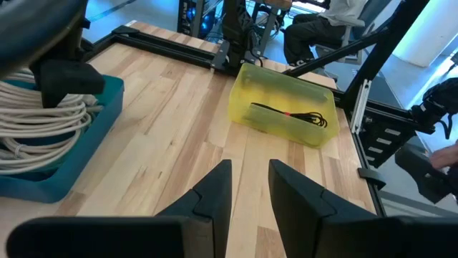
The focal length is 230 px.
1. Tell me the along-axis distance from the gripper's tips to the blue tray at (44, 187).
around 15.3cm
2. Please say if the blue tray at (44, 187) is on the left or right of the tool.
left
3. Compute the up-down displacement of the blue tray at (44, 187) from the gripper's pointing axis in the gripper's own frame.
down by 11.1cm
